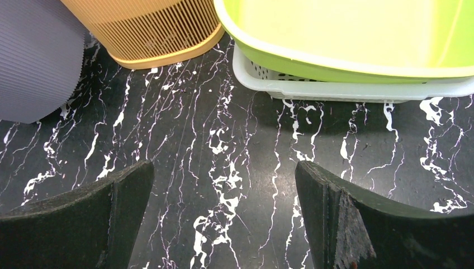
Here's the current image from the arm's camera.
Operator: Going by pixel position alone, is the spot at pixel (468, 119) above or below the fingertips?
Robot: Above.
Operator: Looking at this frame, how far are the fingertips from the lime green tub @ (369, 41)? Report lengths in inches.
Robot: About 10.6 inches.
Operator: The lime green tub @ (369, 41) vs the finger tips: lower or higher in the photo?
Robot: Higher.
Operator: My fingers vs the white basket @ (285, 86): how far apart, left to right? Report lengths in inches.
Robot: Right 2.5 inches.
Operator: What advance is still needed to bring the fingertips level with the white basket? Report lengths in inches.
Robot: About 5.1 inches.
